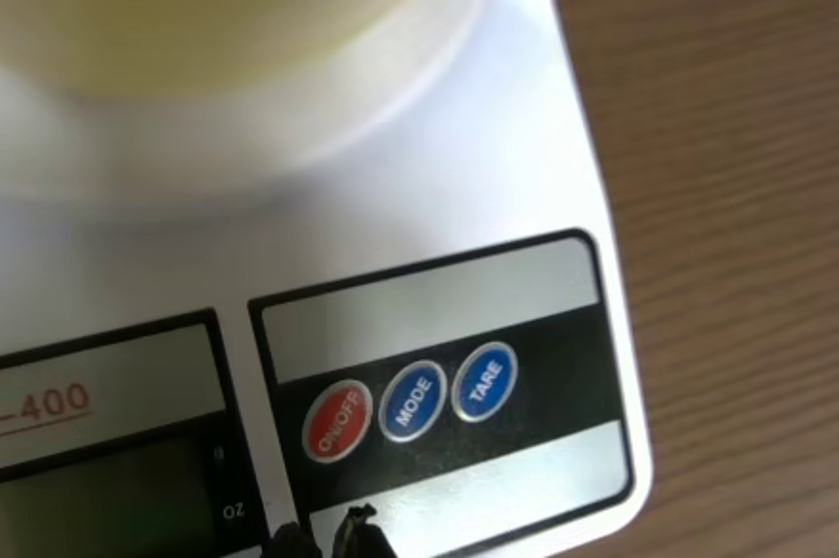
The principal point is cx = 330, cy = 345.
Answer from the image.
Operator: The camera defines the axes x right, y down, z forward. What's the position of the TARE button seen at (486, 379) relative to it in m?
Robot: (0.029, 0.006, 0.116)
